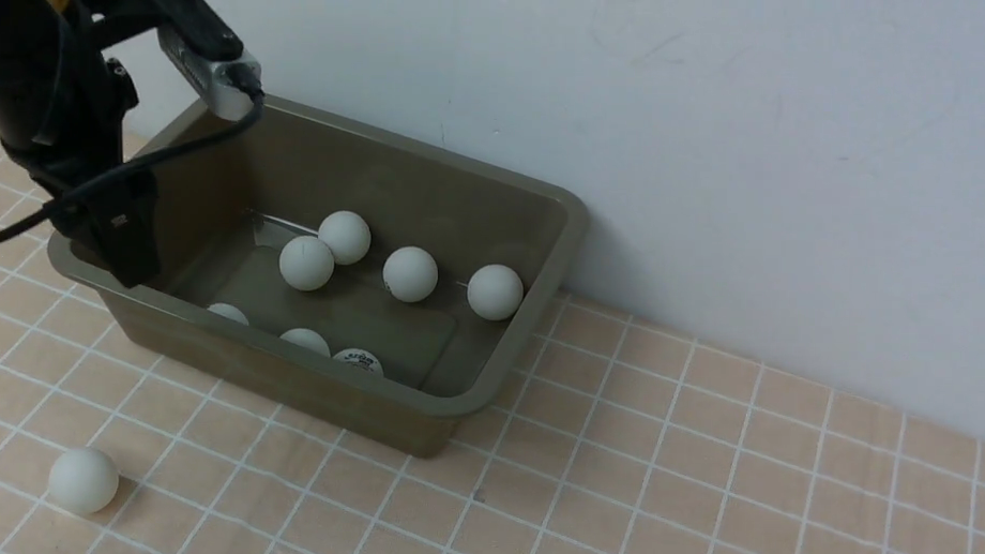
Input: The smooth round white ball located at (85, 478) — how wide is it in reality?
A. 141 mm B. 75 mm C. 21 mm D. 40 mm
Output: D
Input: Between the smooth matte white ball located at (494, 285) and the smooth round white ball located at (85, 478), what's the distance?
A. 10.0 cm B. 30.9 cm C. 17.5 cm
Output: B
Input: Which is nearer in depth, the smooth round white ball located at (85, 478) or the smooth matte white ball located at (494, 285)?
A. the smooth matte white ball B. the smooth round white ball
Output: B
